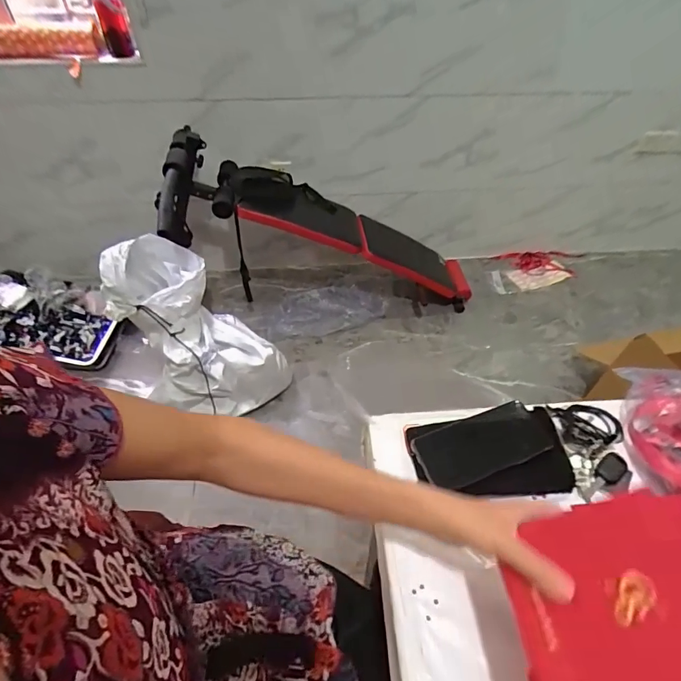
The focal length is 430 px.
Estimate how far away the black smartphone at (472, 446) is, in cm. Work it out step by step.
Edges: (422, 472), (538, 421)
True size parallel to the image plane ≈ 16.3 cm
Size in pixels = √((538 - 422)² + (472 - 421)²) = 127 px
Distance = focal length · true size / size in pixels = 430 · 16.3 / 127 = 55.2 cm
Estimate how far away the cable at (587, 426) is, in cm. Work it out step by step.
Edges: (546, 405), (622, 439)
True size parallel to the image plane ≈ 11.6 cm
Size in pixels = √((622 - 546)² + (439 - 405)²) = 83 px
Distance = focal length · true size / size in pixels = 430 · 11.6 / 83 = 60.1 cm
